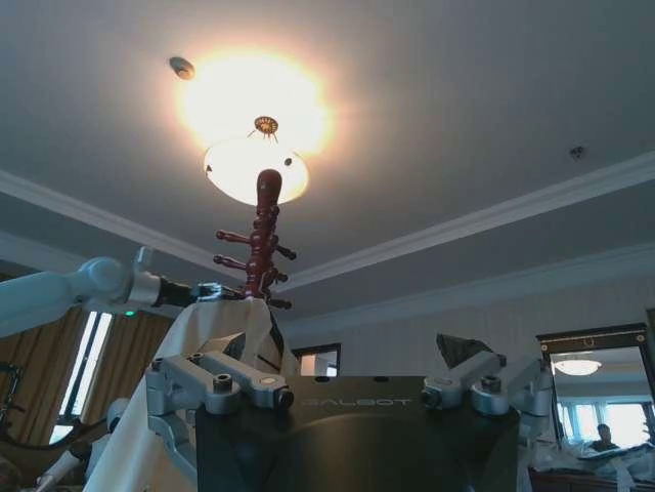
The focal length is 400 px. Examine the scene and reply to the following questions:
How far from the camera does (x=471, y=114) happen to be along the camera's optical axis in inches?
85.87

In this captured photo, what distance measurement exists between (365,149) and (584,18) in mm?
1232

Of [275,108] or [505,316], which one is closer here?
[275,108]

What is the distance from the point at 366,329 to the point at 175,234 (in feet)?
8.184

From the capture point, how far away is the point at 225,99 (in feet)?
7.309

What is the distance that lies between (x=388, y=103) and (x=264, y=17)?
761 mm

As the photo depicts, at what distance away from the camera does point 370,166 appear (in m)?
2.670

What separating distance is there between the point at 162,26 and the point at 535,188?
247.1 centimetres

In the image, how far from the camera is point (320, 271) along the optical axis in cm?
421.4

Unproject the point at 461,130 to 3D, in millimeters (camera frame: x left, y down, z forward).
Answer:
(-792, -680, 2295)

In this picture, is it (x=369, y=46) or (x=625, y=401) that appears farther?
(x=625, y=401)

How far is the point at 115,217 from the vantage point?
3605 millimetres

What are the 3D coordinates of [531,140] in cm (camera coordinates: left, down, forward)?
(-122.4, -63.4, 233.7)

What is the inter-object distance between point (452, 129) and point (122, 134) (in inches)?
81.24

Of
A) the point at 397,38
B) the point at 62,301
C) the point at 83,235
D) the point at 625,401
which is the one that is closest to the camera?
the point at 62,301

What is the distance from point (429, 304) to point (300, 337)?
7.060ft

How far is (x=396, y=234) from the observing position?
3498 millimetres

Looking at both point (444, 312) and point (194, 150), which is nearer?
point (194, 150)

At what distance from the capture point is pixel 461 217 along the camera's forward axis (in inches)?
124.96

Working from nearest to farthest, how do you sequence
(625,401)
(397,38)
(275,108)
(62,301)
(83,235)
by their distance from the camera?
(62,301) → (397,38) → (275,108) → (625,401) → (83,235)

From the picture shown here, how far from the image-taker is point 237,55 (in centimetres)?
195.0

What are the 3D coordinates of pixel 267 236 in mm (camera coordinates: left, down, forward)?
(167, -38, 1204)

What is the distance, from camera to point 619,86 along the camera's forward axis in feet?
6.409
